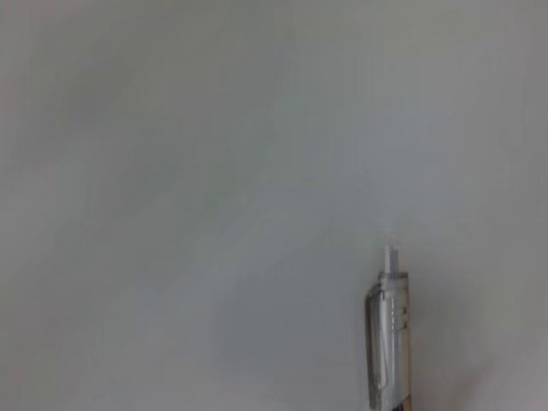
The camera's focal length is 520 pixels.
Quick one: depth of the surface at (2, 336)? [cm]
20 centimetres
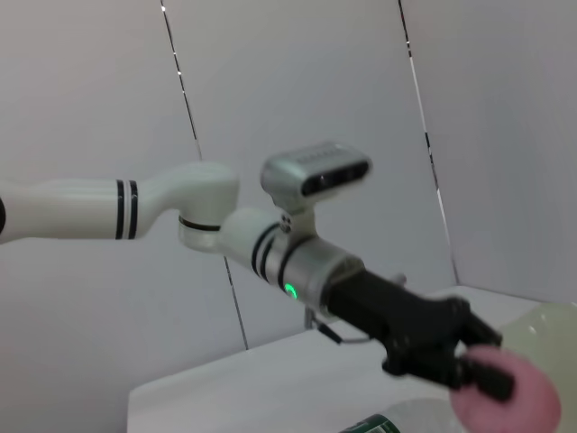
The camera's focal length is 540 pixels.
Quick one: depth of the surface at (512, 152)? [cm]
79 centimetres
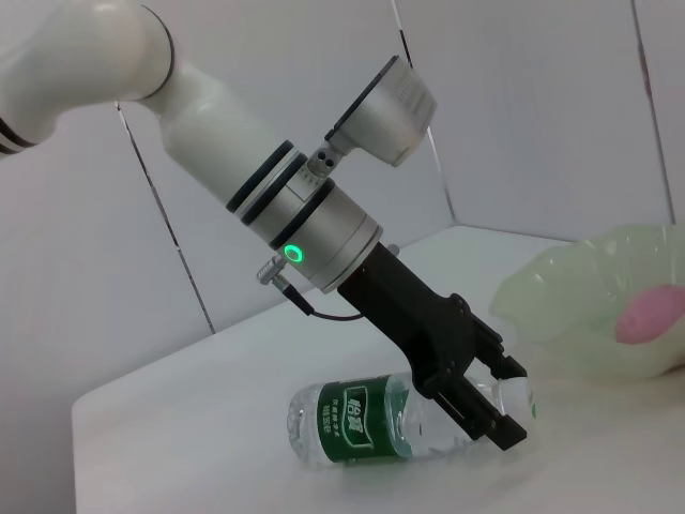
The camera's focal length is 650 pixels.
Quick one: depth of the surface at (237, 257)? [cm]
90 centimetres
